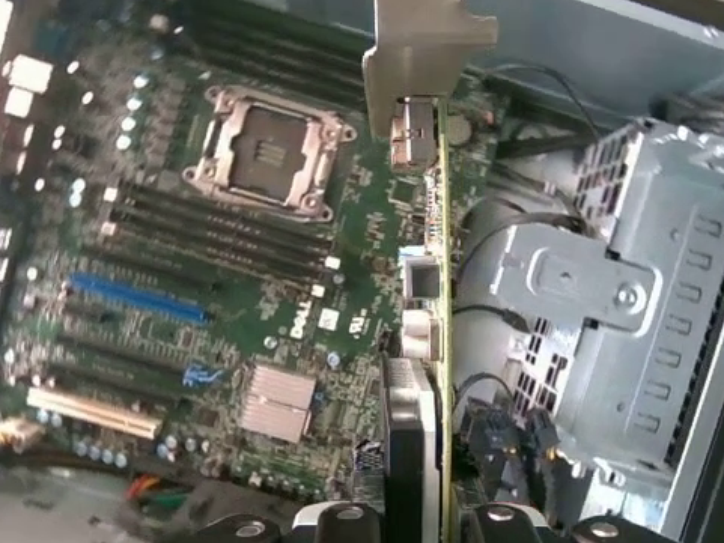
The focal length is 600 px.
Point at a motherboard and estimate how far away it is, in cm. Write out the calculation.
Location: (202, 322)
Opposite edges: (169, 460), (273, 29)
Size in the image = √((273 − 169)² + (460 − 29)²) = 443 px
True size ≈ 29.4 cm
Distance from the camera = focal length × true size ÷ size in the image = 600 × 29.4 ÷ 443 = 39.8 cm
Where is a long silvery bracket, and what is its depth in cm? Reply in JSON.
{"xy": [426, 32], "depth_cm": 12.5}
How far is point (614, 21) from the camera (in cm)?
26.2
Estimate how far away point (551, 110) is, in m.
0.408
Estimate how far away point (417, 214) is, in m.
0.393
